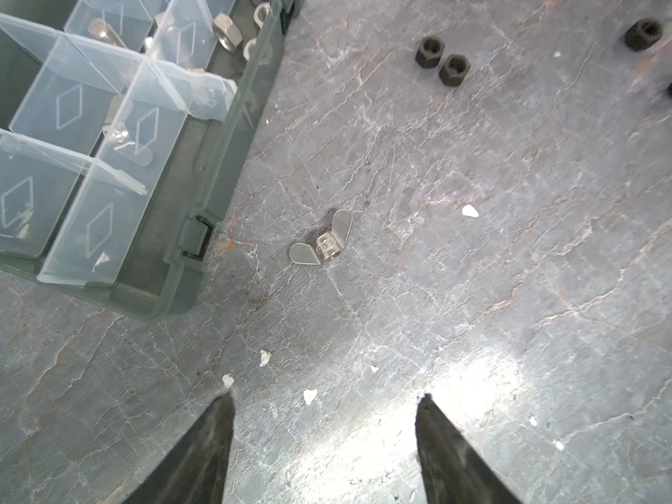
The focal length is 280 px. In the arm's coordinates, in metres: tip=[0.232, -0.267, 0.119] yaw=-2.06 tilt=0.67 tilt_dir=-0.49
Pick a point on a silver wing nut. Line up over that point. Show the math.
Silver wing nut: pixel (321, 245)
Going straight down, the gripper lands at: (320, 357)
Offset right in the image ≈ 0.001 m
Offset up in the image ≈ 0.077 m
Image right, in the arm's axes = (cos(yaw), sin(yaw)) = (cos(-2.06), sin(-2.06)) = (-0.470, -0.883)
Image up, in the arm's axes = (-sin(yaw), cos(yaw)) = (0.883, -0.470)
Move = offset right × image right + offset up × image up = 0.001 × (-0.470, -0.883) + 0.077 × (0.883, -0.470) = (0.068, -0.037) m
Goal = tip + move = (0.232, -0.267) + (0.068, -0.037) = (0.300, -0.304) m
Length of the move = √(0.068² + (-0.037)²) = 0.077 m
Lined up before the move (within 0.02 m)? 0.077 ≥ 0.02, so no
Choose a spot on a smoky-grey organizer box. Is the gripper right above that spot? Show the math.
Smoky-grey organizer box: pixel (216, 174)
Going straight down, the gripper lands at: (320, 357)
Offset right in the image ≈ -0.069 m
Offset up in the image ≈ 0.113 m
Image right, in the arm's axes = (cos(yaw), sin(yaw)) = (cos(-2.06), sin(-2.06)) = (-0.470, -0.883)
Image up, in the arm's axes = (-sin(yaw), cos(yaw)) = (0.883, -0.470)
Move = offset right × image right + offset up × image up = -0.069 × (-0.470, -0.883) + 0.113 × (0.883, -0.470) = (0.132, 0.008) m
Goal = tip + move = (0.232, -0.267) + (0.132, 0.008) = (0.364, -0.259) m
Length of the move = √(0.132² + 0.008²) = 0.132 m
Lined up (within 0.02 m)? 0.132 ≥ 0.02, so no
